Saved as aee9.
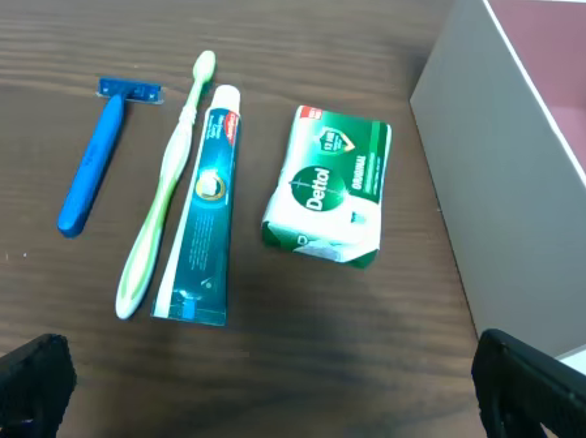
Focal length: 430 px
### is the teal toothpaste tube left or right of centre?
left

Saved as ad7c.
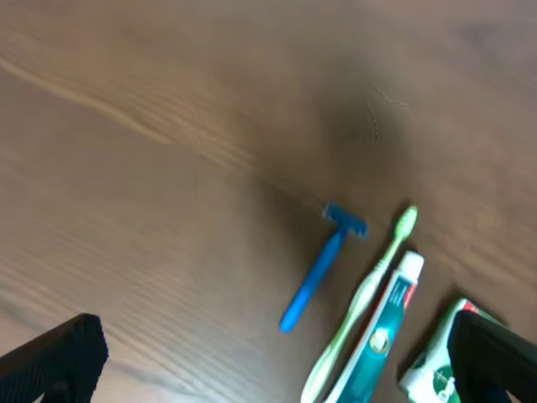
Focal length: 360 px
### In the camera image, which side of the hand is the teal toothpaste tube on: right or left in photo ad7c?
right

